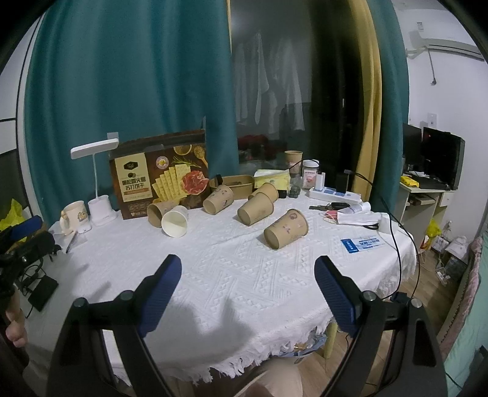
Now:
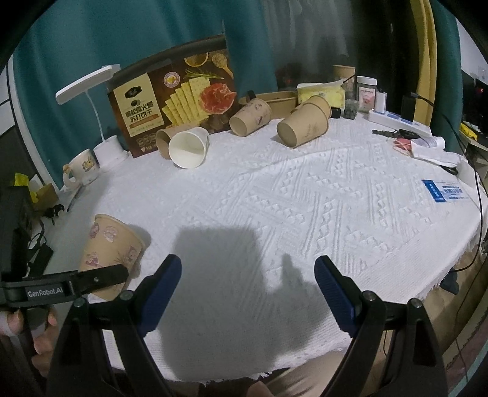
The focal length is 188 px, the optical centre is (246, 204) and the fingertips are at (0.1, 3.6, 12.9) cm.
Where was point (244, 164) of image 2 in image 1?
[215, 237]
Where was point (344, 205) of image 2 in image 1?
[279, 262]
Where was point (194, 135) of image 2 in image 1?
[179, 213]
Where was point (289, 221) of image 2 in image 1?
[244, 273]
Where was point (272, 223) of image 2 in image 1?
[234, 274]
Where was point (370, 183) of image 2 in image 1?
[298, 247]
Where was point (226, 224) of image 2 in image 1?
[207, 275]
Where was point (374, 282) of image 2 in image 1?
[296, 301]
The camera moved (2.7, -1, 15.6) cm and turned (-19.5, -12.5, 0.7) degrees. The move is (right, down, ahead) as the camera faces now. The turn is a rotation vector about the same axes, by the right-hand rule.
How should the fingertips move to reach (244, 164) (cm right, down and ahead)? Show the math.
In image 1: (215, 237)
Lens distortion: too large to triangulate
Depth by eye ≈ 31.5 cm
Right of the camera = (x - centre x) * depth / focal length = (244 - 246) * 31.5 / 188 = -0.3 cm
Down from the camera = (y - centre y) * depth / focal length = (164 - 204) * 31.5 / 188 = -6.7 cm
Offset = (right, down, depth) - fingertips = (-0.3, -6.7, 31.5) - (0.1, 3.6, 12.9) = (-0.4, -10.3, 18.6) cm
Would the fingertips close on that exact spot? no
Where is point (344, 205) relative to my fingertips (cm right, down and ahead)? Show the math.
In image 1: (279, 262)
Lens distortion: too large to triangulate
Depth by eye ≈ 21.0 cm
Right of the camera ≈ 12.1 cm
Down from the camera ≈ 0.0 cm
Offset = (right, down, depth) - fingertips = (12.1, 0.0, 21.0) - (0.1, 3.6, 12.9) = (12.0, -3.6, 8.1) cm
Would the fingertips close on that exact spot? no
